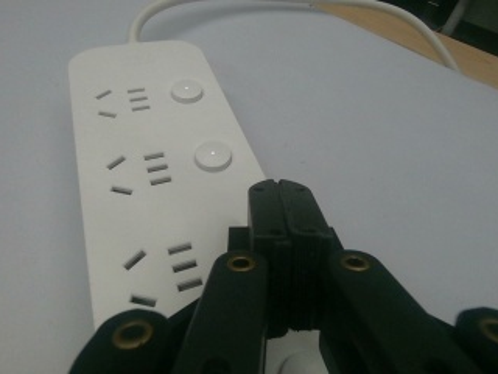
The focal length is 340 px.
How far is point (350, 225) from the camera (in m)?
0.161
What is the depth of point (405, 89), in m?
0.236
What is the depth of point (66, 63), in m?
0.215
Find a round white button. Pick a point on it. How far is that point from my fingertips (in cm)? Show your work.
Where the fingertips would meet: pixel (266, 206), depth ≈ 11.2 cm
Round white button: pixel (213, 156), depth ≈ 13.4 cm
Forward = object depth - fingertip depth = 13.4 - 11.2 = 2.2 cm
Right of the fingertips ≈ -1.9 cm
Down from the fingertips ≈ -1.9 cm
Distance = √(forward² + right² + down²) = √(2.2² + (-1.9)² + (-1.9)²) = 3.5 cm
